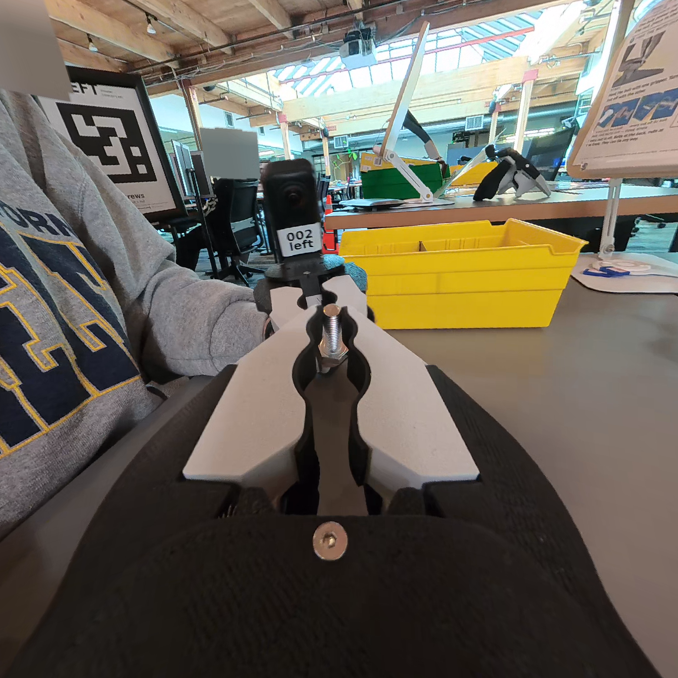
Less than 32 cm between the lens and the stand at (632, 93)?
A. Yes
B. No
B
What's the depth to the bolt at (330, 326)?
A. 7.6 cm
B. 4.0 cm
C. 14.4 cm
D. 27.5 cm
C
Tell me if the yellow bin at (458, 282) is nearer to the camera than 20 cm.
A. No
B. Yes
A
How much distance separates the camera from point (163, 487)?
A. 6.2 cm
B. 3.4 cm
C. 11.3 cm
A
